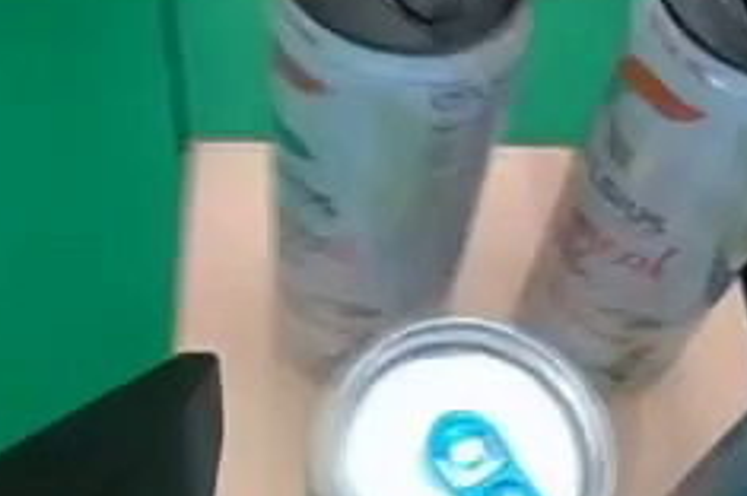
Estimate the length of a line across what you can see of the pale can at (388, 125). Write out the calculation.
Actual size ≈ 5.2 cm
Endpoints: (274, 125), (500, 125)
Size in pixels = 500 − 274 = 226 px
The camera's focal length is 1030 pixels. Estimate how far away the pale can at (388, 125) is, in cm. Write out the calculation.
Depth = focal length × actual size / size in pixels = 1030 × 5.2 / 226 = 23.7 cm
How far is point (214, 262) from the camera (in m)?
0.350
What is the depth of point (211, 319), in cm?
33.9
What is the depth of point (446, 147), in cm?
23.2
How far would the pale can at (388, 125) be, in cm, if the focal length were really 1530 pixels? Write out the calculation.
Depth = focal length × actual size / size in pixels = 1530 × 5.2 / 226 = 35.2 cm
